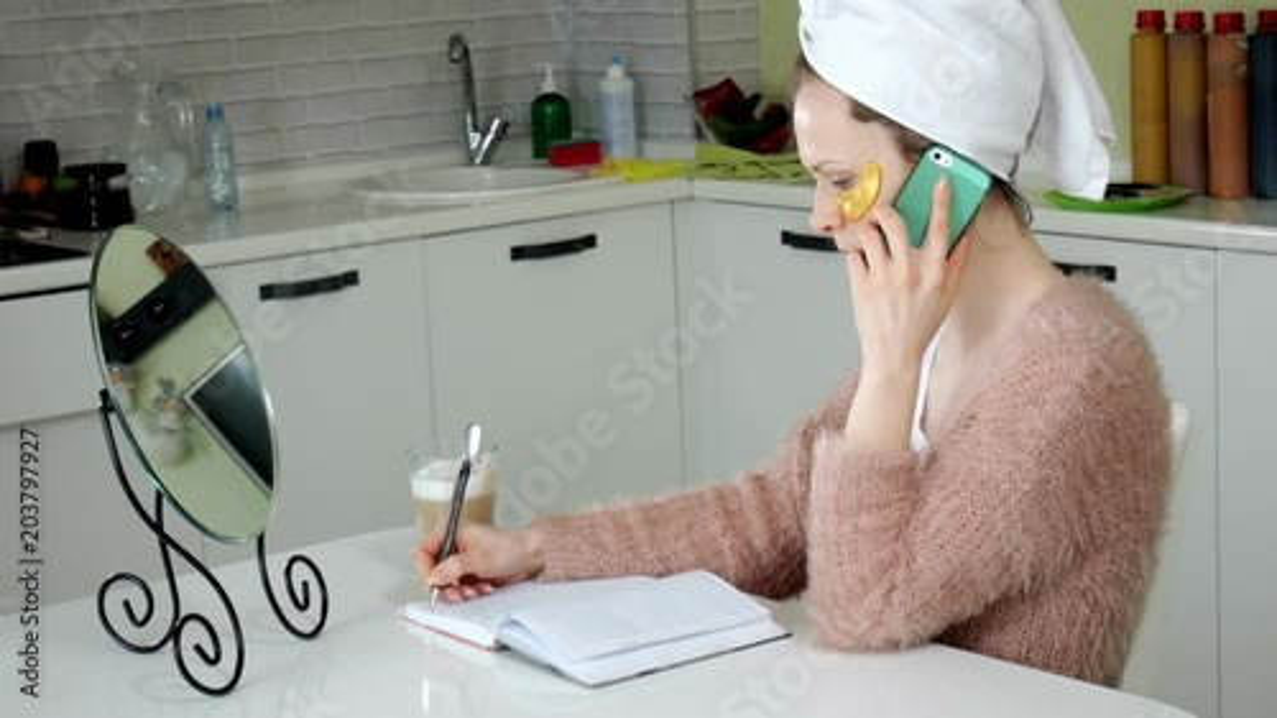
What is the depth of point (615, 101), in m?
5.07
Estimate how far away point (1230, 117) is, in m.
4.06
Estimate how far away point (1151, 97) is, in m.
4.23
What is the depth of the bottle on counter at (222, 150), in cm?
467.2
